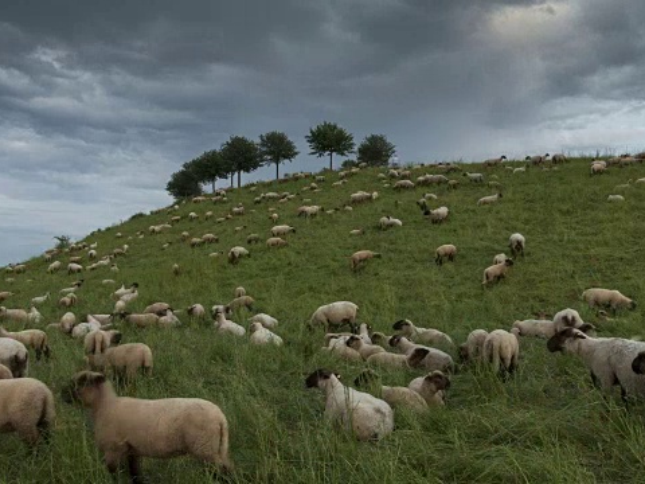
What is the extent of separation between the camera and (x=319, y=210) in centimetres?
2958

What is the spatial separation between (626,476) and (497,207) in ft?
70.6

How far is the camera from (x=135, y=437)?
16.2ft

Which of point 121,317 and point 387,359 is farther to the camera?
point 121,317

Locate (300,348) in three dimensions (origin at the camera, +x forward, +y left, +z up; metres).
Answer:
(10.63, 0.46, -2.26)

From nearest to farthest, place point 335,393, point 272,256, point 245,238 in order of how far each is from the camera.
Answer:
point 335,393
point 272,256
point 245,238

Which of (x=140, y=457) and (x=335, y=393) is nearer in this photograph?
(x=140, y=457)

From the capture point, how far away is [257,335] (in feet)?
37.8

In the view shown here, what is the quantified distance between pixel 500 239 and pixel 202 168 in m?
51.4

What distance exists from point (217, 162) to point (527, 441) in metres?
62.6

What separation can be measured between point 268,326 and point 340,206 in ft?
57.7

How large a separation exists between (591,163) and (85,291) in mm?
29357

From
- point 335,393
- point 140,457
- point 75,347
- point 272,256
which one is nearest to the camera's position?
point 140,457

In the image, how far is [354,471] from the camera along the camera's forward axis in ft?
14.2

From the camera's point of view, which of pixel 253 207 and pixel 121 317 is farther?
pixel 253 207

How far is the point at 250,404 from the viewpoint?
650 cm

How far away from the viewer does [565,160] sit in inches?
1265

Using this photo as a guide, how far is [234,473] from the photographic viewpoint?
15.0 ft

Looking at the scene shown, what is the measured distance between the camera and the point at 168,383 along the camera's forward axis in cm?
815

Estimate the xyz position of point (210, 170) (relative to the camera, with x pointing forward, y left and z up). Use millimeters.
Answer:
(64746, 14211, 9155)

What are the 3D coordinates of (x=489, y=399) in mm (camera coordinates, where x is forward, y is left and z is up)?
(6738, -2294, -2164)

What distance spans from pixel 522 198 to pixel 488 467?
23.4m

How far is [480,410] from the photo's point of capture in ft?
20.5
